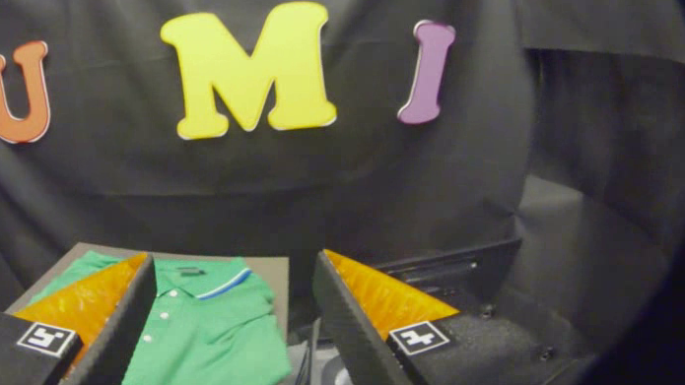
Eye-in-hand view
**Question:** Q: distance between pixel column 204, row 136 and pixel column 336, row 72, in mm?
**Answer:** My estimate is 340 mm.

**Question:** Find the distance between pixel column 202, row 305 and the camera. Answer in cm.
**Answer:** 33.1 cm.

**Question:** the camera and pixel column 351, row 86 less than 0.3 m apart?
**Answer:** no

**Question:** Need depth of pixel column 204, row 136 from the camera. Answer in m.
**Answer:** Looks like 0.640 m.

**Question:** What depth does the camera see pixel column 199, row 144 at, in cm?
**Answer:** Roughly 65.3 cm from the viewpoint.

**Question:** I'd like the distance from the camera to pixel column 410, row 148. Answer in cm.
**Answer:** The depth is 86.8 cm.

